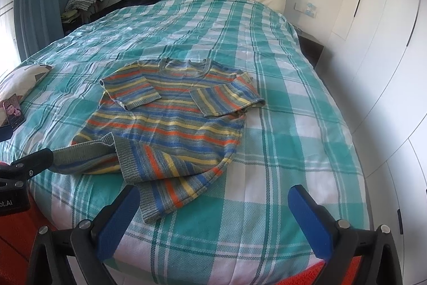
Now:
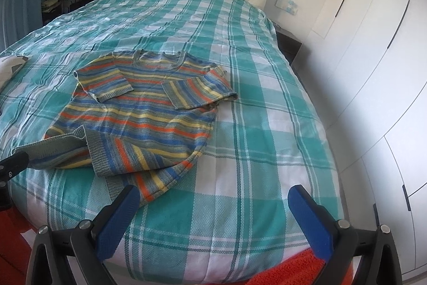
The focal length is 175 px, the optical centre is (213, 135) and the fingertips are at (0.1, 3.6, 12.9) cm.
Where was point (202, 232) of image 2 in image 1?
[231, 238]
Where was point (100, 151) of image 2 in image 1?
[130, 158]
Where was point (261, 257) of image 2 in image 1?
[286, 264]
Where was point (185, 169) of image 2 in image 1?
[215, 176]
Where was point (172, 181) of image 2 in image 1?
[202, 187]
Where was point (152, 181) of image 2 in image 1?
[181, 188]
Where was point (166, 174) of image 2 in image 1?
[196, 180]
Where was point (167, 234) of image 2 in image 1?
[195, 240]
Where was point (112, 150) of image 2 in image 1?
[141, 156]
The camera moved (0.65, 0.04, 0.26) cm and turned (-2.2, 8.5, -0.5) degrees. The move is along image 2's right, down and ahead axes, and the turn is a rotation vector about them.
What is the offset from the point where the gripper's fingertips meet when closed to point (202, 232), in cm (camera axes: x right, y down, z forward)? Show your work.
Match in image 1: (231, 238)
Lens distortion: too large to triangulate
Depth by eye ~ 24.6 cm
Right of the camera ~ -1.7 cm
Down from the camera ~ 15.3 cm
Offset = (right, down, depth) - fingertips = (-1.7, 15.3, 24.6) - (0.1, 3.6, 12.9) = (-1.8, 11.7, 11.7) cm
Is that point where the fingertips would close? no
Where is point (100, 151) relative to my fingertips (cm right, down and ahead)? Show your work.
Match in image 1: (130, 158)
Lens distortion: too large to triangulate
Depth by eye ~ 24.7 cm
Right of the camera ~ -18.8 cm
Down from the camera ~ 2.6 cm
Offset = (right, down, depth) - fingertips = (-18.8, 2.6, 24.7) - (0.1, 3.6, 12.9) = (-18.9, -1.0, 11.8) cm
Is that point where the fingertips would close? no
